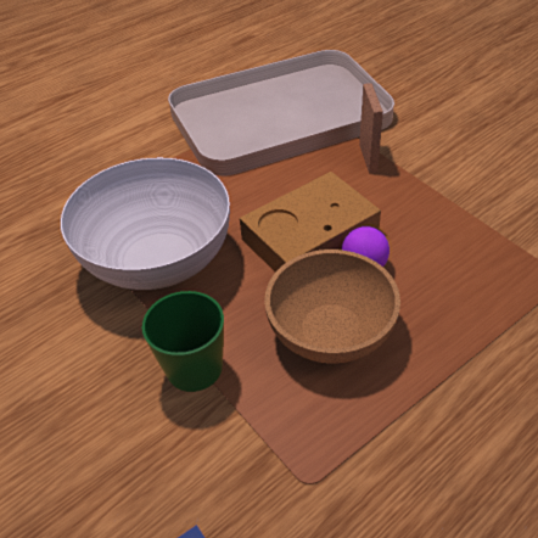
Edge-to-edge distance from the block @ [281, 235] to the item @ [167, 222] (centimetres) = 1.6
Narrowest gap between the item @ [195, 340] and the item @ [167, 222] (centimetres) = 2.9
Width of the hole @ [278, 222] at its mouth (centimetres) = 3.7
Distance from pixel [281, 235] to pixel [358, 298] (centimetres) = 9.4
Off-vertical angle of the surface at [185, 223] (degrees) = 52
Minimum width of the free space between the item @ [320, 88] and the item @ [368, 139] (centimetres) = 1.4
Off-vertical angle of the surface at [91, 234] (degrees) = 38
